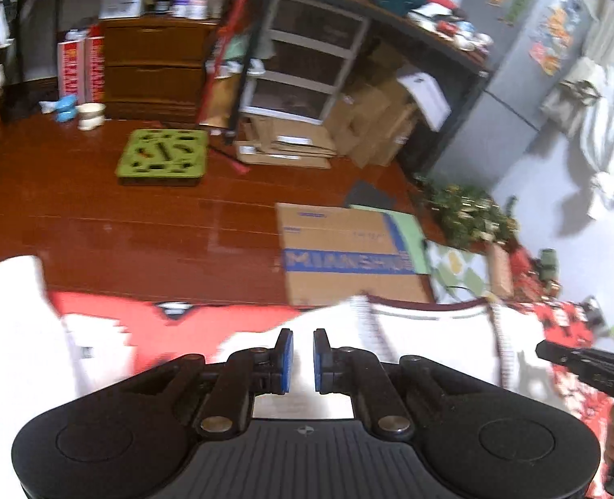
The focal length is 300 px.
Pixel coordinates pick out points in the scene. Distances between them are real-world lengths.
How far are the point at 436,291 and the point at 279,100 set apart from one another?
1.161 m

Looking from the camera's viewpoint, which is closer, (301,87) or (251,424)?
(251,424)

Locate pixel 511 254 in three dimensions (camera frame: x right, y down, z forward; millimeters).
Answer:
(1015, 10, 1235)

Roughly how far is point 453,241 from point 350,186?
527 millimetres

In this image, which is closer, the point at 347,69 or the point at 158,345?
the point at 158,345

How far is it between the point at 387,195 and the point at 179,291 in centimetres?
96.1

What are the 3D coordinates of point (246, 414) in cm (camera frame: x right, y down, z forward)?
(-1.5, 4.0, 6.4)

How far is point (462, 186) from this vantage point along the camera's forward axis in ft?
4.664

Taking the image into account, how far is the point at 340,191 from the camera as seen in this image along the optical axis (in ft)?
3.913

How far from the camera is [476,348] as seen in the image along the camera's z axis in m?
0.253

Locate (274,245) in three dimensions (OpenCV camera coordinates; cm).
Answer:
(-10.1, -1.4, 91.8)

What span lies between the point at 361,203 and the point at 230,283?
0.651m

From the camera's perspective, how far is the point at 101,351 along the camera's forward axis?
0.151 meters

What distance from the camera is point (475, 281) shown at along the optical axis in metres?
1.119

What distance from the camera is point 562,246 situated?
1.112 metres

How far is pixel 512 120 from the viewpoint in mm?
1119

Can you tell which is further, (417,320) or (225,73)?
(225,73)

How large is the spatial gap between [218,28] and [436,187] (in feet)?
4.081

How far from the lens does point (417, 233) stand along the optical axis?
1169 mm

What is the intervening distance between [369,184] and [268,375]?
128.6cm

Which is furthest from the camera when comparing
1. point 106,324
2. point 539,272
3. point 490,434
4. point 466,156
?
point 466,156

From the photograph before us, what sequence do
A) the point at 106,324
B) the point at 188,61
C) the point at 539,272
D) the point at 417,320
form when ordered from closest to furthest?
the point at 106,324 → the point at 417,320 → the point at 188,61 → the point at 539,272

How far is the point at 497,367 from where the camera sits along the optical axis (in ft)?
0.803
